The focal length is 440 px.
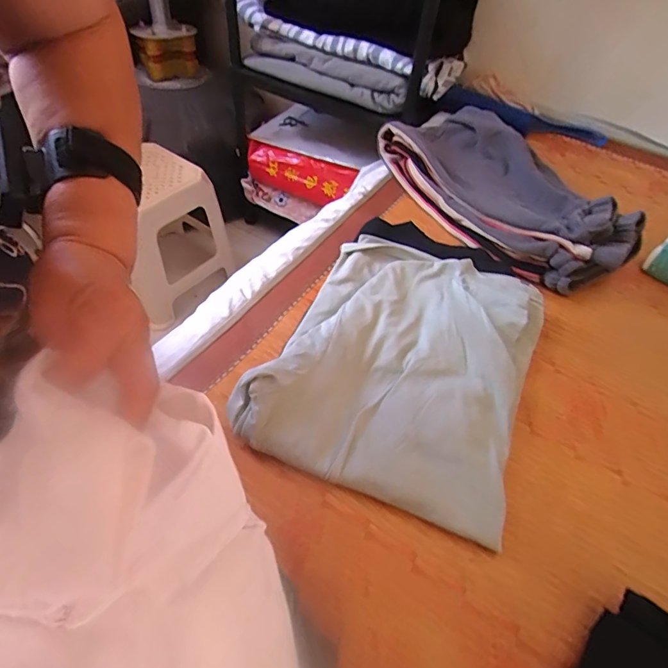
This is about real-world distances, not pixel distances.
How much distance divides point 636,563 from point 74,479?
471 mm

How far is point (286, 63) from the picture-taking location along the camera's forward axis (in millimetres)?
1016

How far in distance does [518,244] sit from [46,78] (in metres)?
0.553

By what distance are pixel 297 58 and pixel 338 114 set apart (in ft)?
0.510

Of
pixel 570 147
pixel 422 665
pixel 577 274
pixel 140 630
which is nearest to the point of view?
pixel 140 630

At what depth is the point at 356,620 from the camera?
1.178 ft

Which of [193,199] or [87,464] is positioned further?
[193,199]

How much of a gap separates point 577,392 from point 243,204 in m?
1.162

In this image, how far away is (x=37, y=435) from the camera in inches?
9.07

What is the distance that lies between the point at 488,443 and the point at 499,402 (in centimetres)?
4.8

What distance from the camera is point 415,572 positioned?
386 mm

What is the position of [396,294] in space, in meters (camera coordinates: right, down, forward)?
(0.077, -0.049, 0.539)

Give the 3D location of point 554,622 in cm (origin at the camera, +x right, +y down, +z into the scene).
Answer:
(18.7, 24.4, 36.9)

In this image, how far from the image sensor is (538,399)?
507 mm

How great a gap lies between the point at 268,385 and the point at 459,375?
208 mm

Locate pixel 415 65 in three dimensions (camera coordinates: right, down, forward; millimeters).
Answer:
(159, -528, 856)

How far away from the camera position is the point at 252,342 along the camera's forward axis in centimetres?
52.3

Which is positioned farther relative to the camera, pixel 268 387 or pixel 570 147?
pixel 570 147

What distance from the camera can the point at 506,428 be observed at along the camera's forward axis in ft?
1.492

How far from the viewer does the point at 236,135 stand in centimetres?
121.3

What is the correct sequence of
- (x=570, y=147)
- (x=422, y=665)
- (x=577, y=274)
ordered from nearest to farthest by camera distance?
(x=422, y=665) < (x=577, y=274) < (x=570, y=147)

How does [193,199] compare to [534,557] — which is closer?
[534,557]

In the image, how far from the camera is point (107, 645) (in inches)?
10.45
